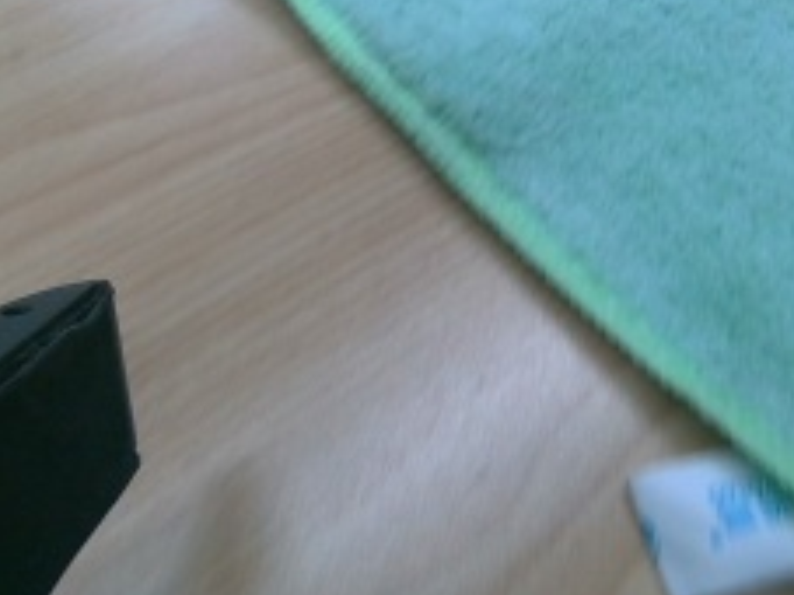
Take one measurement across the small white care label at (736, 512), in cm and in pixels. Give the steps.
Real size: about 2.1 cm
Edges: (724, 452), (754, 592)
Apparent size = sqrt((754 - 724)^2 + (592 - 452)^2) = 143 px
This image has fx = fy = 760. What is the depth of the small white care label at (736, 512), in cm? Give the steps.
Depth = focal length * real size / apparent size = 760 * 2.1 / 143 = 11.2 cm
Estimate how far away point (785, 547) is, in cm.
11.6
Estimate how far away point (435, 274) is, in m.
0.14
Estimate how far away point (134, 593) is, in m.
0.11
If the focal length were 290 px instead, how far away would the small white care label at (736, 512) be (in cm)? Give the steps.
Depth = focal length * real size / apparent size = 290 * 2.1 / 143 = 4.3 cm
